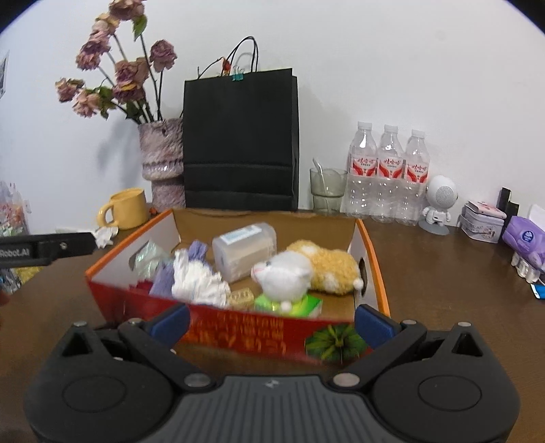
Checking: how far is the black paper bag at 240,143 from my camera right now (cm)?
Approximately 48.9 cm

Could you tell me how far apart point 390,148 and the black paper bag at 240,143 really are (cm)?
Approximately 32.4 cm

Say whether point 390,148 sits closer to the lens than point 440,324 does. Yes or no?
No

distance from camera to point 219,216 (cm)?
Approximately 42.0 cm

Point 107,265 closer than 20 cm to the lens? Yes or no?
No

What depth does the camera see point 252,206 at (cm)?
Approximately 54.1 cm

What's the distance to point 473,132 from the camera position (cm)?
Approximately 43.1 cm

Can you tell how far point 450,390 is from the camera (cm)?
Approximately 4.3 cm

